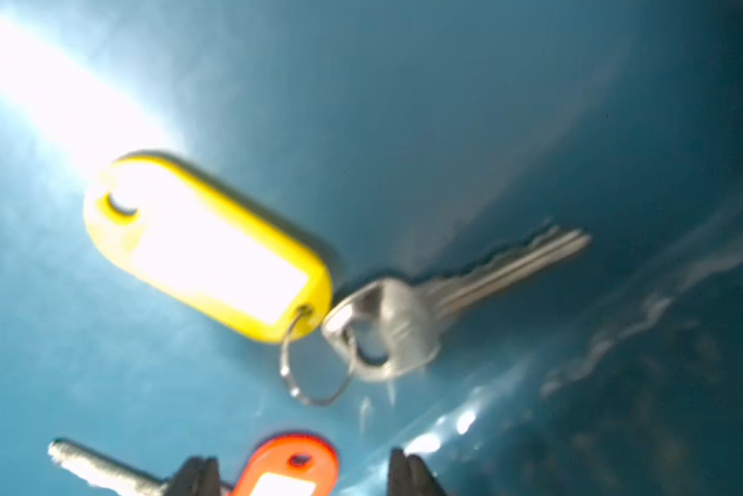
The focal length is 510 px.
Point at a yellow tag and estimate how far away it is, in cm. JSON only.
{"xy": [161, 221], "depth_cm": 9.3}
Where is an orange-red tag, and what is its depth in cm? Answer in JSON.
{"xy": [288, 480], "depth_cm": 12.3}
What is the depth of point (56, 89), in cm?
8.3
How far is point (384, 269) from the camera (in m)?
0.098
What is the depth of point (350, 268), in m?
0.098
